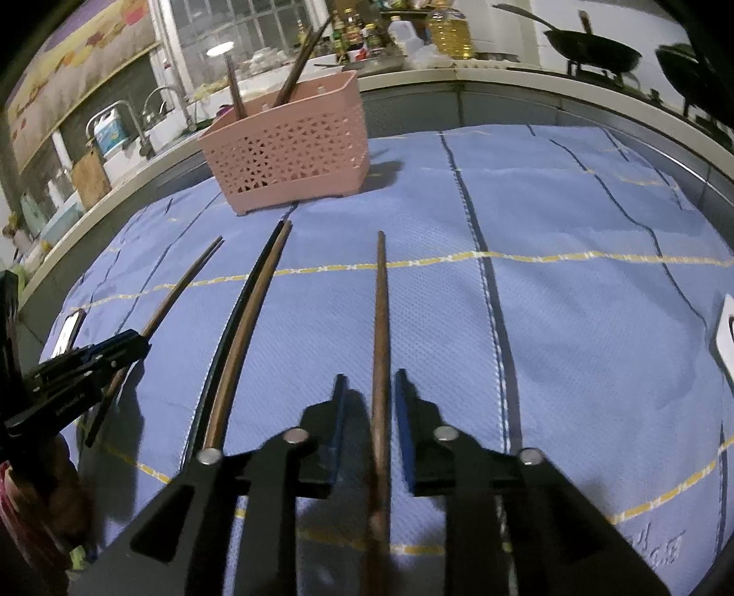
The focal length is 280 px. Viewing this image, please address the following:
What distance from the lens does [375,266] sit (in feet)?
0.593

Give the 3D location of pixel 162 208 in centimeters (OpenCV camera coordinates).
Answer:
(-40.7, -20.7, 41.7)

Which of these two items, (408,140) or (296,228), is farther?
(408,140)

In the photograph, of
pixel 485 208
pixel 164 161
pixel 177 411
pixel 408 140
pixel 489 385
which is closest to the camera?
pixel 489 385

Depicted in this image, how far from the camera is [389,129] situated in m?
0.684

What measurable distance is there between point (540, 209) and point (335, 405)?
0.694 ft

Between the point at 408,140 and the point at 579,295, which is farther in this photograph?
the point at 408,140

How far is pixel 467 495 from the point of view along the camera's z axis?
2.00 inches

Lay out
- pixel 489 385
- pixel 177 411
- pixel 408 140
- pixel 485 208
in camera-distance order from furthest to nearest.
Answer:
pixel 408 140 > pixel 485 208 > pixel 177 411 > pixel 489 385

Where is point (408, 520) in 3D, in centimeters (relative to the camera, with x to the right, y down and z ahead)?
(1.5, 8.2, 8.9)

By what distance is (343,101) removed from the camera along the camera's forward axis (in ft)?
0.606

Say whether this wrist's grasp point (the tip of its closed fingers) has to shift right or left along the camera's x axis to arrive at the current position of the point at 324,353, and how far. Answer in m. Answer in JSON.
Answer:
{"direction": "left", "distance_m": 0.025}

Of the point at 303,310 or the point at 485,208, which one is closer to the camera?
the point at 303,310

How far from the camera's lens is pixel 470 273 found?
0.159 metres

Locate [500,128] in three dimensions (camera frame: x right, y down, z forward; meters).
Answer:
(0.215, -0.304, 0.353)

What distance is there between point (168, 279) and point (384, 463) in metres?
0.262

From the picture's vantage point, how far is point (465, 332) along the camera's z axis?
0.136m

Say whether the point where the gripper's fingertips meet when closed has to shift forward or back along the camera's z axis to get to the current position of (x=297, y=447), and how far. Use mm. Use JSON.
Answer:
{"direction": "back", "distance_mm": 61}

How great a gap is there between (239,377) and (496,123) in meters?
0.847

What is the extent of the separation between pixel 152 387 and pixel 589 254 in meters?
0.319

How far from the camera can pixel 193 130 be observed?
2.423 feet

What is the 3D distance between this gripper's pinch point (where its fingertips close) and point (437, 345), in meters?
0.039

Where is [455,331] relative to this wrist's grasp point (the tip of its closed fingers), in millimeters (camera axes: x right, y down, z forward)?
(42, -28, 8)

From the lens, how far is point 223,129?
0.200 metres

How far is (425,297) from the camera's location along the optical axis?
15.6cm

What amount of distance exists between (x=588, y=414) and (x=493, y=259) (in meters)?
0.107

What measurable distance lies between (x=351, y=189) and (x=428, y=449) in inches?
9.36
